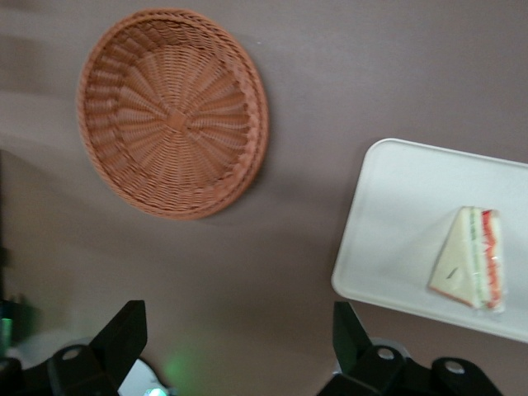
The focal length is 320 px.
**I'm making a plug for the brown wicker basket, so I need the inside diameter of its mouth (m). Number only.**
0.273

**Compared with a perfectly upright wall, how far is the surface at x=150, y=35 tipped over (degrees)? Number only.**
29

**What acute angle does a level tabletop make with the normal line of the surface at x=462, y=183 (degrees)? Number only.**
89

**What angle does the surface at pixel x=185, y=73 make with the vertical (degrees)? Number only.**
88

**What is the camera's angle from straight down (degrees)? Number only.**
18

